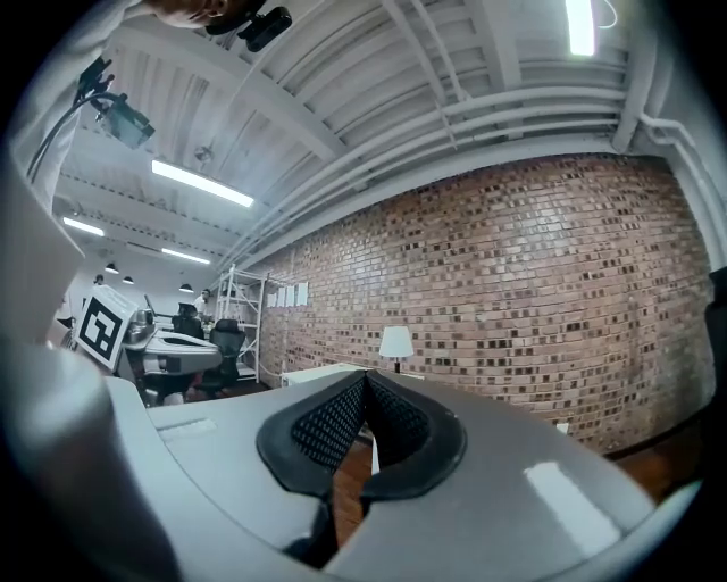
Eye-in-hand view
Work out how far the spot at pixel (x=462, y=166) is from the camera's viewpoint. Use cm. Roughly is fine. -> The depth is 124 cm.
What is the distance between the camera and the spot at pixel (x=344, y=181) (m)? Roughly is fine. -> 1.59 m, roughly.
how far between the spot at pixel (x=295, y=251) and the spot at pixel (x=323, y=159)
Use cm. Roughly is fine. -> 140 cm
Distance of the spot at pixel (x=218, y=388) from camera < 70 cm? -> no
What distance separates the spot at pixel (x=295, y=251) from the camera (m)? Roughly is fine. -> Close to 2.47 m.
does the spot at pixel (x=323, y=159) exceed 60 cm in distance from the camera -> yes
